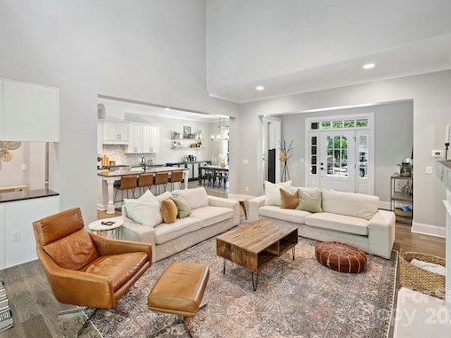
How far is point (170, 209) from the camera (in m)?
3.516
